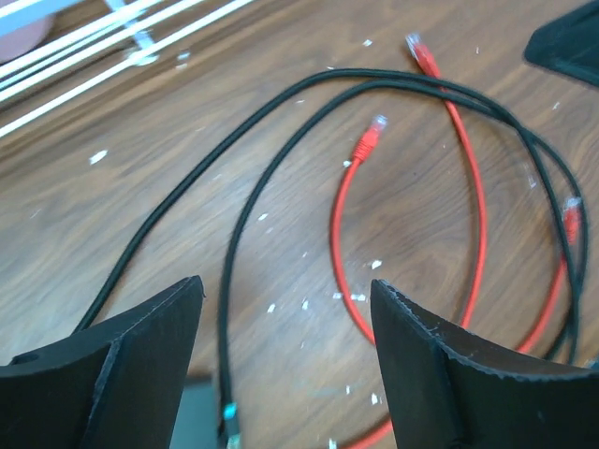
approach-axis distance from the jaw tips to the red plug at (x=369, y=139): 6.5in
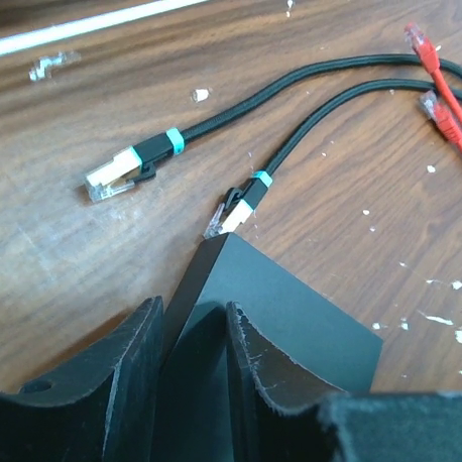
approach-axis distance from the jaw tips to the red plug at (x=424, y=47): 7.6in
